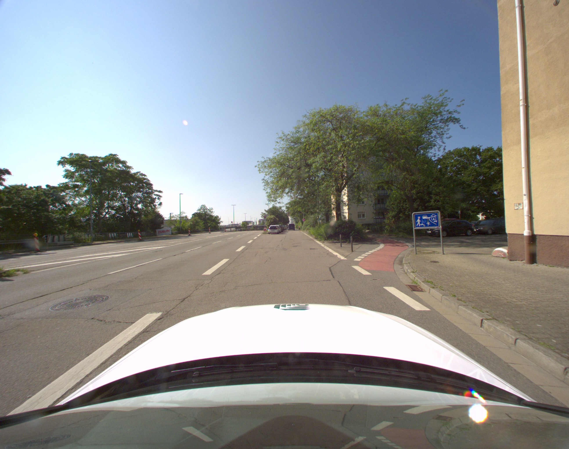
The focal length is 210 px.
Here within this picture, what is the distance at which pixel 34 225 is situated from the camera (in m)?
21.8

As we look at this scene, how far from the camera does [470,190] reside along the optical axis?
2068 cm

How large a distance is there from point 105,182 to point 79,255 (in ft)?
97.4

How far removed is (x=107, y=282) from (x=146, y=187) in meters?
44.1

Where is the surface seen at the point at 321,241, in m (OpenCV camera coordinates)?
(2.78, 1.55, 18.00)

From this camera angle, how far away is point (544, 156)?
5.82 m

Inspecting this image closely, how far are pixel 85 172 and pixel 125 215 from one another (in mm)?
8294

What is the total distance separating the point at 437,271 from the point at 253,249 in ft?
31.7

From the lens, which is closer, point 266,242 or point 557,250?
point 557,250

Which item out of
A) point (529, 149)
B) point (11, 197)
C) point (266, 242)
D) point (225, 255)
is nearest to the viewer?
point (529, 149)

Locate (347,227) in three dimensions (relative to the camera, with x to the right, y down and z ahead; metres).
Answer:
(5.02, 0.40, 18.20)

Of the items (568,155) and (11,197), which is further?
(11,197)

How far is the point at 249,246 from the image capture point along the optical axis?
14.9 m

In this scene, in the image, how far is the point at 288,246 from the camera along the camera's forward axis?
571 inches

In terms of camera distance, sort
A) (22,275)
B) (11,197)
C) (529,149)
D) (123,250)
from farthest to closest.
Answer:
(11,197) → (123,250) → (22,275) → (529,149)

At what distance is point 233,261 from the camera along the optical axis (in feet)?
28.6

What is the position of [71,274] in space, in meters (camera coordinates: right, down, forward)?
(-6.82, 1.60, 6.69)

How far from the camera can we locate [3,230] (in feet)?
67.3

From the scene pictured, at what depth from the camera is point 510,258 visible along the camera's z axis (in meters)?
6.78

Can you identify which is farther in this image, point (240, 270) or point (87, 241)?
point (87, 241)

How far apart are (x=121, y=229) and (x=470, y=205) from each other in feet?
164

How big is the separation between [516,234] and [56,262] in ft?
56.3

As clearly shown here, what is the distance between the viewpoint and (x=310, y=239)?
69.5 feet
